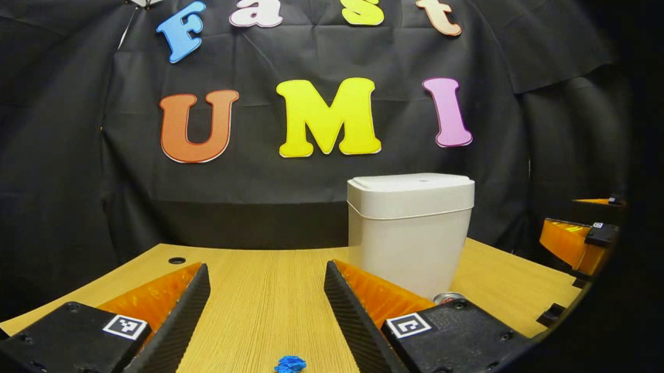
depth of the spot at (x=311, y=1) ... 73.5 centimetres
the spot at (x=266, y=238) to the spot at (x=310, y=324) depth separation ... 36.2 centimetres
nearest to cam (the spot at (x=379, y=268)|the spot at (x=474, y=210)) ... the spot at (x=379, y=268)
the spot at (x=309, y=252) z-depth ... 66.5 centimetres
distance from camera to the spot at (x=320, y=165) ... 73.4 centimetres
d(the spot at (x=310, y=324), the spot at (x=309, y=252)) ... 32.7 centimetres
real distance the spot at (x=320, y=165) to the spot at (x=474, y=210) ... 61.5 centimetres
